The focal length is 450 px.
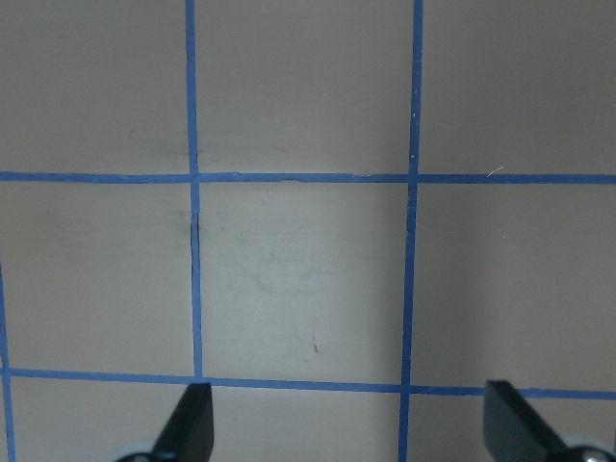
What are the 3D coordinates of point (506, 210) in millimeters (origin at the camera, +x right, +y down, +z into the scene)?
(209, -21, 478)

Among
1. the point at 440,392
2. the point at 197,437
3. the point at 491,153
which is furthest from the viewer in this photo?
the point at 440,392

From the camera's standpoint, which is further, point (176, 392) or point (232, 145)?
point (176, 392)

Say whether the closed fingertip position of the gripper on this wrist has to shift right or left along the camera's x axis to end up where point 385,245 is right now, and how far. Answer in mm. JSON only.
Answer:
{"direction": "right", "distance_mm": 69}

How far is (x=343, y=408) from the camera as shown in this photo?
0.52 metres

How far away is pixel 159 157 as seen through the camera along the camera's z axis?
497 millimetres

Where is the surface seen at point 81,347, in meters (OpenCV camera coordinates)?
(-0.276, 0.141, 0.531)

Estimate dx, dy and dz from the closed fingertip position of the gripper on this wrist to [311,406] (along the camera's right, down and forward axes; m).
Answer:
(-0.013, 0.147, 0.359)

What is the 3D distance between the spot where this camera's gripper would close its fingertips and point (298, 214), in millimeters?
343

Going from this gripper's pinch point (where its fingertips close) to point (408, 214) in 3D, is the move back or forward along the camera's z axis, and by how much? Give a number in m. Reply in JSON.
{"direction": "forward", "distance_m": 0.325}

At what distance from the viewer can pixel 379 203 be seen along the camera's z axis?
486 mm

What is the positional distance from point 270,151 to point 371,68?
13.8cm

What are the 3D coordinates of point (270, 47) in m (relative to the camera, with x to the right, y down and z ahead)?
(-0.044, -0.195, 0.475)

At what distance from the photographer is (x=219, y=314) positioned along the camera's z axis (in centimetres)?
51.4

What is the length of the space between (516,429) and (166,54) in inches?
19.17

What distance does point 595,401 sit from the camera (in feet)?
1.62

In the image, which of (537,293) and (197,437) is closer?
(197,437)

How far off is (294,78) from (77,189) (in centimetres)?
27.6

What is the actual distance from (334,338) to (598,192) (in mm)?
324

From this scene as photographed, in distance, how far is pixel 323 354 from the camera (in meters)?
0.51

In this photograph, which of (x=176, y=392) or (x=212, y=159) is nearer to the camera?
(x=212, y=159)

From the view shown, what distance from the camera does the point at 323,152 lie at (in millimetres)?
484

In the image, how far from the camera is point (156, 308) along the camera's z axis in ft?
1.70

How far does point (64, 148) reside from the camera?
1.653ft

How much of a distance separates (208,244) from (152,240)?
0.07 metres

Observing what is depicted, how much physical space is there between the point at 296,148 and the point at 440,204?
0.17 m

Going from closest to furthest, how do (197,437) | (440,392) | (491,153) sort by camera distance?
(197,437) → (491,153) → (440,392)
